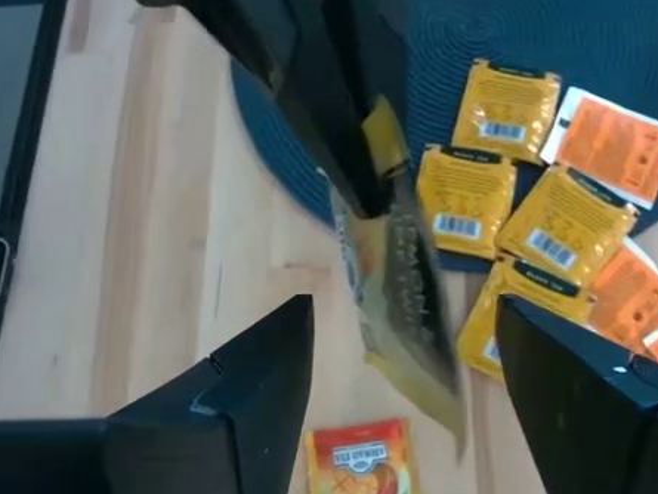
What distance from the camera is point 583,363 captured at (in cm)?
7.0

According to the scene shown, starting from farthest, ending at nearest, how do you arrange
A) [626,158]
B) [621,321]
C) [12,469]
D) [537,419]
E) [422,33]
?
[422,33], [626,158], [621,321], [537,419], [12,469]

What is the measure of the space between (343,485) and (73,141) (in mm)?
316

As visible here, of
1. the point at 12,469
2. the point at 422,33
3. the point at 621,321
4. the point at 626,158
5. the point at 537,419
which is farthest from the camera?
the point at 422,33

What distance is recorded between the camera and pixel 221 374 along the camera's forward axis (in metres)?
0.070

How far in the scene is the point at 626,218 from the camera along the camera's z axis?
0.298 meters

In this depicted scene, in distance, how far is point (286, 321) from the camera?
3.52 inches

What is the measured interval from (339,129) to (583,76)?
31.2 centimetres

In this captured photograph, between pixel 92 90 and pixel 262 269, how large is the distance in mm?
205

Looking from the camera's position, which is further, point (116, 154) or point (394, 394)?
point (116, 154)

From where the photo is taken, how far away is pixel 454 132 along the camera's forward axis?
335 millimetres

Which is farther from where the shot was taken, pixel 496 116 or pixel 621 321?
pixel 496 116

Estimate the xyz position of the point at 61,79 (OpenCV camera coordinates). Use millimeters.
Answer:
(-212, -134, 398)

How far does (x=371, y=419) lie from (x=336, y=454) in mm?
30

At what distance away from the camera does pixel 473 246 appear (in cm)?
30.8

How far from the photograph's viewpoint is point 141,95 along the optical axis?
384 mm

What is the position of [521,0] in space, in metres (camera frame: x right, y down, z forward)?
(0.150, -0.192, 0.358)

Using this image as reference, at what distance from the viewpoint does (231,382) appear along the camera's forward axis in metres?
0.067

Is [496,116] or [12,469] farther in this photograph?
[496,116]

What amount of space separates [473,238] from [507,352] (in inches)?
8.65

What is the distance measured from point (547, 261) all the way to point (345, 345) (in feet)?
0.461

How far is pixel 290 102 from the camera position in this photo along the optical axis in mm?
105

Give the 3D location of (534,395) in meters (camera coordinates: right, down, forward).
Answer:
(0.038, 0.027, 0.086)
